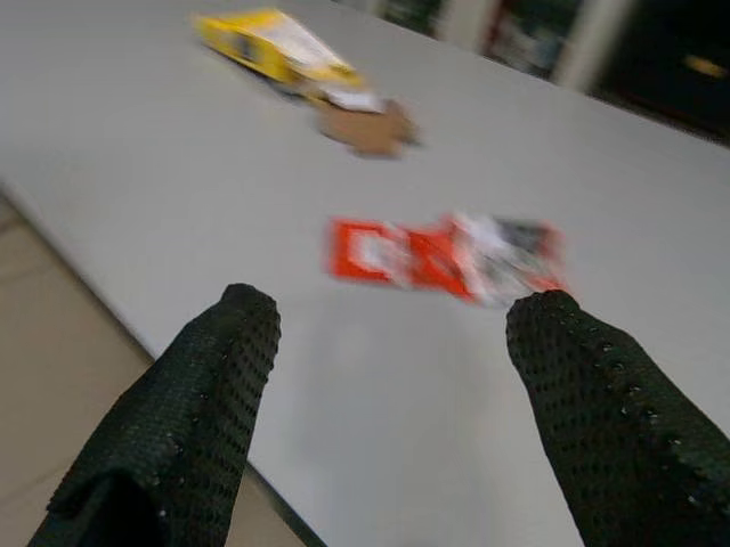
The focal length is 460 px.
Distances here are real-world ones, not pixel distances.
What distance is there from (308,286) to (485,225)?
0.15 meters

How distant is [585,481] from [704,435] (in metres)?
0.02

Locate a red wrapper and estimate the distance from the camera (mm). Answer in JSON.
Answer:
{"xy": [439, 252], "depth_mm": 305}

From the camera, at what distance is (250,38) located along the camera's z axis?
47.8 cm

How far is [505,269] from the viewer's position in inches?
12.03

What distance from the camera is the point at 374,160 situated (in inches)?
15.74

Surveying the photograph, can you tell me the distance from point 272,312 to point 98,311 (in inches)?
6.90

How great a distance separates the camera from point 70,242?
26.3 centimetres

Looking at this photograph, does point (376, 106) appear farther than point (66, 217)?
Yes

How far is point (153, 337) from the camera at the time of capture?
220mm

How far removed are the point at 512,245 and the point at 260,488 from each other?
23.2 centimetres

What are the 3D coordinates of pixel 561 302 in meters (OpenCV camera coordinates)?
(0.039, 0.008, 0.090)

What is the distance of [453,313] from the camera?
0.27 metres

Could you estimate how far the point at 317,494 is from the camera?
179mm

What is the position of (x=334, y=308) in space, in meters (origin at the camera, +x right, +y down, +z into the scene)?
(-0.017, 0.025, 0.256)

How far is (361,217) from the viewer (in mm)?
328

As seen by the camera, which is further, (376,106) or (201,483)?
(376,106)

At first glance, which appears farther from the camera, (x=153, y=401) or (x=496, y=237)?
(x=496, y=237)
